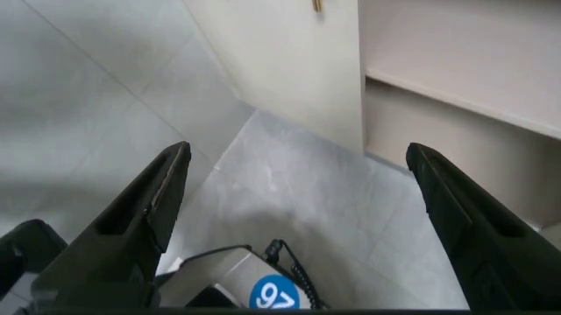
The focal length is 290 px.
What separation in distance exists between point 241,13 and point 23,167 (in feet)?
1.610

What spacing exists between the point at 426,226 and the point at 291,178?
1.262ft

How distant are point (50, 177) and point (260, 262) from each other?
45.4 centimetres

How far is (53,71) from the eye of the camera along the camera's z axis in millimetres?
497

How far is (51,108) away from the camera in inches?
20.40

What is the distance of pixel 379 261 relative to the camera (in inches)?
28.51

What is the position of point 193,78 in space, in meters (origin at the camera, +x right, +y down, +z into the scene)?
(-0.220, -0.197, 0.732)

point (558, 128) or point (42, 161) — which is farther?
point (42, 161)

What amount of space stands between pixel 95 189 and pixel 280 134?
535 mm

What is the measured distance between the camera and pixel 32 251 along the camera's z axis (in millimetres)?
433

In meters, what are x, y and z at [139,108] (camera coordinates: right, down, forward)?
(-0.321, -0.106, 0.656)

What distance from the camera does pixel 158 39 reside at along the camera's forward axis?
0.618 meters

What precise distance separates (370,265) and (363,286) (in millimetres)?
54

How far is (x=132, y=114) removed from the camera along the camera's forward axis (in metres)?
0.648

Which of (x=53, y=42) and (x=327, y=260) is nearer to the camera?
(x=53, y=42)

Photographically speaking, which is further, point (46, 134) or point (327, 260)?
point (327, 260)

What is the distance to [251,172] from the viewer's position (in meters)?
0.920

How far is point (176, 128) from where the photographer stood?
2.500ft

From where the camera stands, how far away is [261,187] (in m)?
0.892

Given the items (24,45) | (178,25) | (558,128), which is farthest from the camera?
(178,25)

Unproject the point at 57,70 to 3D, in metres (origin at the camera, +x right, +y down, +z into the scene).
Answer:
(-0.391, -0.149, 0.501)

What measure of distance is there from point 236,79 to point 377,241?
1.893ft

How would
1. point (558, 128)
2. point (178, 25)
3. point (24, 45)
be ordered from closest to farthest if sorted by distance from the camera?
1. point (558, 128)
2. point (24, 45)
3. point (178, 25)
